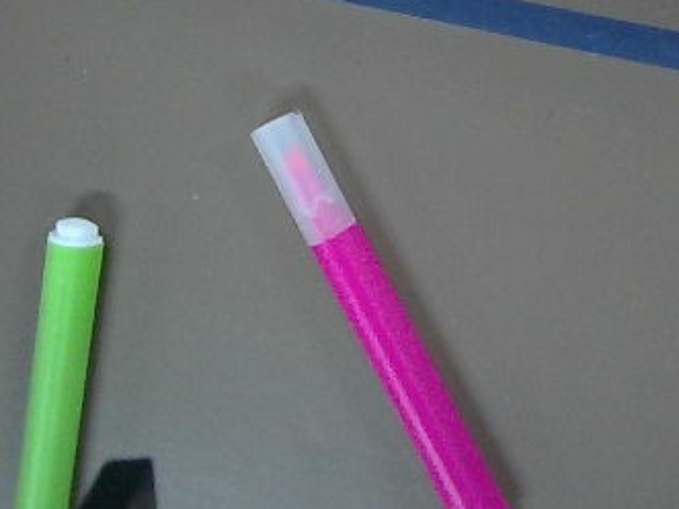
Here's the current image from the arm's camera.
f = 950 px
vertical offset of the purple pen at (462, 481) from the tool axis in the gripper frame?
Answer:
Down: 4.3 cm
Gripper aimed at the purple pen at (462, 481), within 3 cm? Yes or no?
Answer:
No
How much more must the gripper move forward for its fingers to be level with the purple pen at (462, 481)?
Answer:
About 9.0 cm
